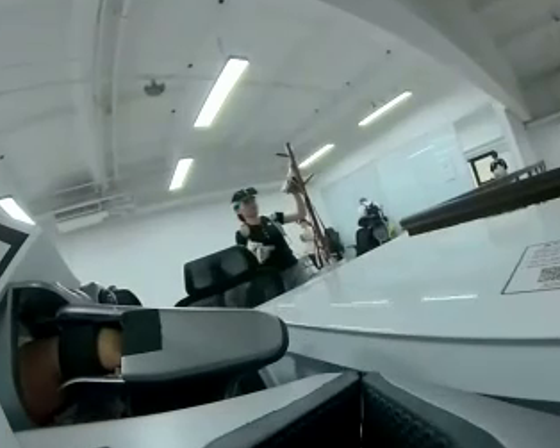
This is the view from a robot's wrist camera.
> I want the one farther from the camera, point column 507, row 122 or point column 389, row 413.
point column 507, row 122
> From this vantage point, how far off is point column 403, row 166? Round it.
15 feet
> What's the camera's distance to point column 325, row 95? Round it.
14 feet
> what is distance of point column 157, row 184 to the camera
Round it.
16 feet
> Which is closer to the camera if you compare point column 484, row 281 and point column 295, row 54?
point column 484, row 281
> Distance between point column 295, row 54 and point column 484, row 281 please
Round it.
13 feet
